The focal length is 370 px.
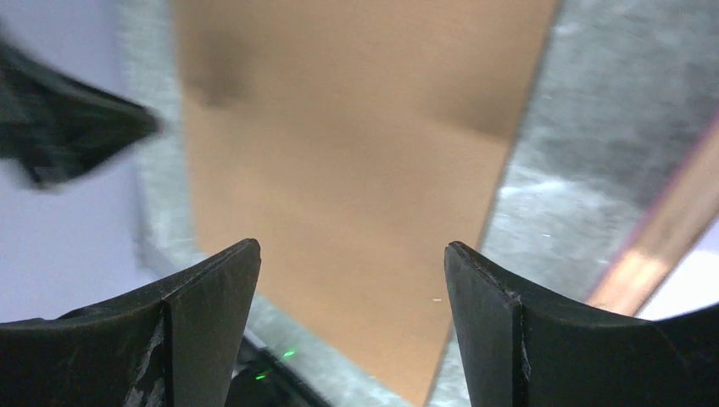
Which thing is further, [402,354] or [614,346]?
[402,354]

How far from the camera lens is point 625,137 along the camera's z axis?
0.156 metres

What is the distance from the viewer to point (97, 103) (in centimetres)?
25.3

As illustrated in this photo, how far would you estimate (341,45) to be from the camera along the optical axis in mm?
224

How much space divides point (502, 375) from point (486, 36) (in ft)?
0.495

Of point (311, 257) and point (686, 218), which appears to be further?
point (311, 257)

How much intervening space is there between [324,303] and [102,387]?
0.859ft

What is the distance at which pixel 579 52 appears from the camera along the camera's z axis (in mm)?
156

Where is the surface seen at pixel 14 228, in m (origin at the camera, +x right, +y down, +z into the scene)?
(-0.389, 0.029, 0.403)

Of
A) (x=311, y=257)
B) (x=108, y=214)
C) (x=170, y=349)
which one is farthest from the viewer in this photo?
(x=108, y=214)

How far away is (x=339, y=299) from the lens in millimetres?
303

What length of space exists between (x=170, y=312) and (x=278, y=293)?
0.286 m

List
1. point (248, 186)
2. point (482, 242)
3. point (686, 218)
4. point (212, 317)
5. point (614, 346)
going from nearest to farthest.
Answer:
point (614, 346), point (212, 317), point (686, 218), point (482, 242), point (248, 186)

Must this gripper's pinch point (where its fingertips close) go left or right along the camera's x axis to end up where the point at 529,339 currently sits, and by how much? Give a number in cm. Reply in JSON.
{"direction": "right", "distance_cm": 3.8}

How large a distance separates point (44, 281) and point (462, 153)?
21.19 inches

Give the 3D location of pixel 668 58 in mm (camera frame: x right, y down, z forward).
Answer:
(116, -55, 140)

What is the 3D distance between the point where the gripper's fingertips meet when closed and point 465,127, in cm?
9.5

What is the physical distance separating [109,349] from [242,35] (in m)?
0.263

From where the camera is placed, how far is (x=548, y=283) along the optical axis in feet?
0.646

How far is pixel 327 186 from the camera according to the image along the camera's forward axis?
0.268 meters

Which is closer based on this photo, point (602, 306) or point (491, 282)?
point (491, 282)

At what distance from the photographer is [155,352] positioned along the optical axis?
0.076m

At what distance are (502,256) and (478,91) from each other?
9.1 centimetres

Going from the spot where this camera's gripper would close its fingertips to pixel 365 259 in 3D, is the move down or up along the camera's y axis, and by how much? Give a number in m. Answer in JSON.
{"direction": "down", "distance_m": 0.023}

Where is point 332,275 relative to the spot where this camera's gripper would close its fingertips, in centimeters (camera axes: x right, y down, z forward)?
(-2.1, 4.0, 14.8)

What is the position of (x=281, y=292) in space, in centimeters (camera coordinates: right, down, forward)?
(-8.2, 8.7, 35.3)

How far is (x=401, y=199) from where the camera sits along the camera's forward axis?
23.3 centimetres
